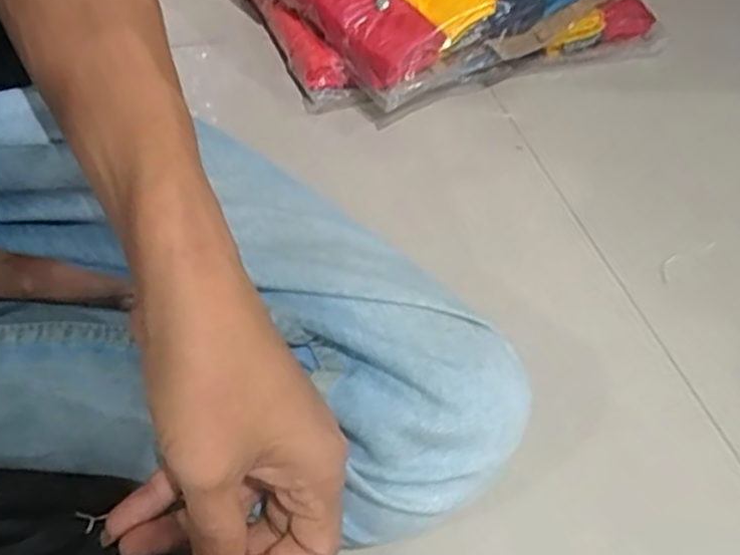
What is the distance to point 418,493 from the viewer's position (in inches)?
11.67

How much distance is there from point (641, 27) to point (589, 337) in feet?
1.17

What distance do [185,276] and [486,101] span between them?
0.43 meters

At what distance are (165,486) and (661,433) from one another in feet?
0.94

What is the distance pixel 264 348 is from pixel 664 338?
0.32 m

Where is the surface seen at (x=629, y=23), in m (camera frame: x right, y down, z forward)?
(0.220, -0.218, 0.687)

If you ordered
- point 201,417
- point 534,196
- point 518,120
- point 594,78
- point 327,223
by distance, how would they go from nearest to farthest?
point 201,417
point 327,223
point 534,196
point 518,120
point 594,78

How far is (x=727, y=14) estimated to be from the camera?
2.633ft

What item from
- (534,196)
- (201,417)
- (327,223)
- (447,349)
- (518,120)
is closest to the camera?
(201,417)

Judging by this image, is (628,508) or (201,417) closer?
(201,417)

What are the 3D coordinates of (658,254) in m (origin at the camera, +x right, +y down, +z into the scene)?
(0.197, -0.014, 0.543)

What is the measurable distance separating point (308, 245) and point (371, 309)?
1.67 inches

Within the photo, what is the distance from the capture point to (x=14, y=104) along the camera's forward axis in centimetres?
35.2

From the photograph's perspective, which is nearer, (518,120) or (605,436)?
(605,436)

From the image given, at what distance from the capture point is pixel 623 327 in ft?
1.57

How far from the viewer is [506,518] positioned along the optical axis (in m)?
0.39

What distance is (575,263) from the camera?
51.0 centimetres

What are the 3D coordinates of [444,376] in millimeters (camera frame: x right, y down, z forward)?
(28, 40, 294)

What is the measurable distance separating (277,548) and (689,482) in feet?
0.81

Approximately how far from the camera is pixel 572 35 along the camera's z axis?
26.30 inches

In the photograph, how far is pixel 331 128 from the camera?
57.5cm

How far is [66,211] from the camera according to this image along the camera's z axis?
314mm

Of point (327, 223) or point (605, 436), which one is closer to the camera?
point (327, 223)
